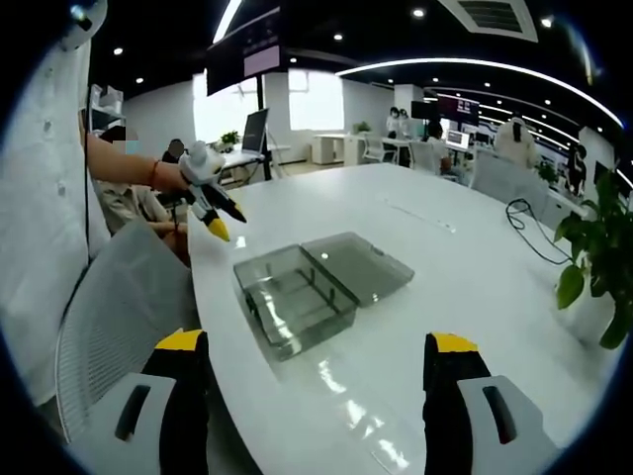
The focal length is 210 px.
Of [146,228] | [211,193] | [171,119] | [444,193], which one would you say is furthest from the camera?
[171,119]

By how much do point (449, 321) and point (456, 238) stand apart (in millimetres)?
274

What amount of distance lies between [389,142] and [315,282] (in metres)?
3.455

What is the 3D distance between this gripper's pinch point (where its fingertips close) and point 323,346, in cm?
13.0

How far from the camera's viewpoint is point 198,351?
0.074 meters

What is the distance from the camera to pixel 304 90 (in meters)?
4.290

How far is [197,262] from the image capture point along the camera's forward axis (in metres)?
0.392

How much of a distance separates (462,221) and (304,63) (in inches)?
222.29

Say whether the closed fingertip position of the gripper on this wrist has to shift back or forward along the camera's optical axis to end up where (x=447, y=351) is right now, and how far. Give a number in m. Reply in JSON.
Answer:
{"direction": "back", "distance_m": 0.054}

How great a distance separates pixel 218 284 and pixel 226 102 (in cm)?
497.5

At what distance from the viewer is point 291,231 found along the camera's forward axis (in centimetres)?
49.4

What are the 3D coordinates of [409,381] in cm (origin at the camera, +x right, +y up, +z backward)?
(10.5, -15.7, -18.3)

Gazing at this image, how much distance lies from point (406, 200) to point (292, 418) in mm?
680

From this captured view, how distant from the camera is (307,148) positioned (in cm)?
499.8

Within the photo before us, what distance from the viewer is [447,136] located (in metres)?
2.103

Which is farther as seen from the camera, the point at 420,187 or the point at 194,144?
the point at 420,187

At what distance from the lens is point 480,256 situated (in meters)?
0.368

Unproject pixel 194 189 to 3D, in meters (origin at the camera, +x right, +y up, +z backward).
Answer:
(-0.233, 0.101, -0.340)

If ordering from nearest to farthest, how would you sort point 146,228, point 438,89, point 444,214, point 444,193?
point 146,228 → point 444,214 → point 444,193 → point 438,89

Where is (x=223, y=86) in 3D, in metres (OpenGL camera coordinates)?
(-0.505, 0.840, -0.811)

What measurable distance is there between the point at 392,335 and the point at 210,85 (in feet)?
4.596

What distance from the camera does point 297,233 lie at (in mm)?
482

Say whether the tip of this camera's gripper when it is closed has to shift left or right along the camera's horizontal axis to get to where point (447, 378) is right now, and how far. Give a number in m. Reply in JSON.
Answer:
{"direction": "right", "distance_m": 0.045}

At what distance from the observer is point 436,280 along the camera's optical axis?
32.3cm

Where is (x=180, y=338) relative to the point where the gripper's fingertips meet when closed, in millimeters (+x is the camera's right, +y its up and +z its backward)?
(-72, 14, 45)

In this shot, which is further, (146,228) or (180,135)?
(180,135)

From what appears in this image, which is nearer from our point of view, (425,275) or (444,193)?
(425,275)
